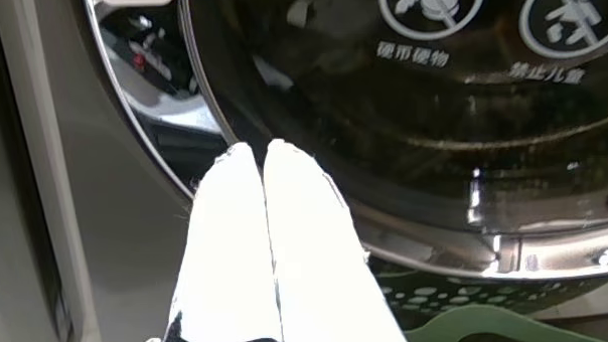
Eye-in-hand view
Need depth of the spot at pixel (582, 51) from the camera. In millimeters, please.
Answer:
It's 384mm away.
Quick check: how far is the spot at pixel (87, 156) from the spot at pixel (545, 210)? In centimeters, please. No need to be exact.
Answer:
It's about 32cm.
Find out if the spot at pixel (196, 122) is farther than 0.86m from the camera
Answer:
no
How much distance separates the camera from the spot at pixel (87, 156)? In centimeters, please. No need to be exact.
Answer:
That's 46cm.
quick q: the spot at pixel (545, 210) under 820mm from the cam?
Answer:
yes
